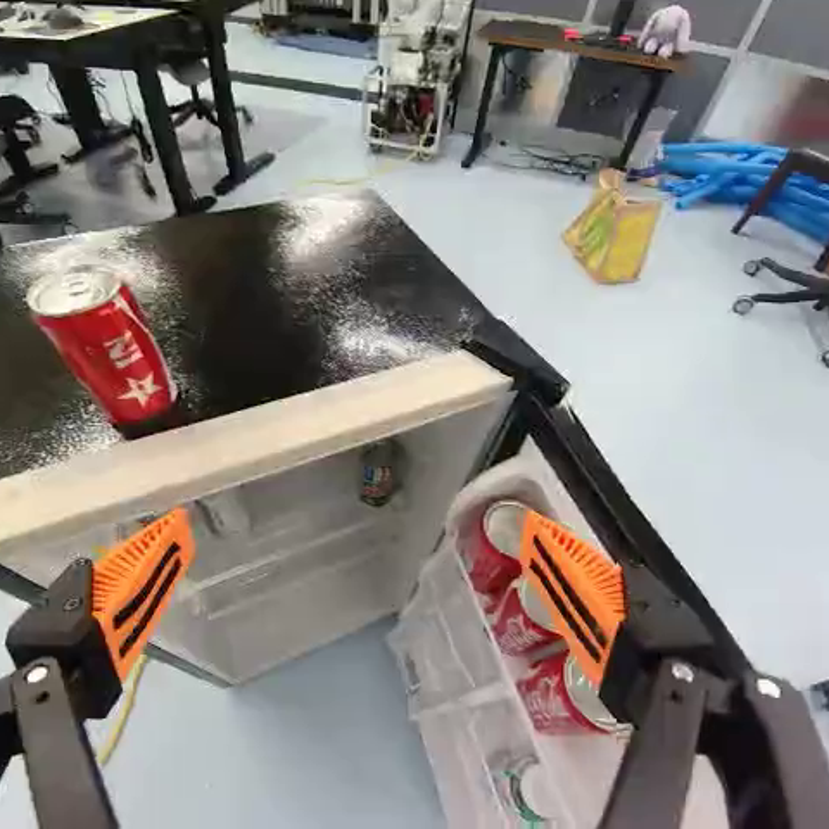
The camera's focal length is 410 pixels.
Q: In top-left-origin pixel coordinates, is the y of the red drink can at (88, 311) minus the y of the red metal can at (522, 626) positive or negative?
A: negative
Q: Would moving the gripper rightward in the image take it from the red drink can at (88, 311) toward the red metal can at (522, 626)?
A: yes
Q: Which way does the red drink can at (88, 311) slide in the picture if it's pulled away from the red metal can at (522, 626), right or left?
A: left
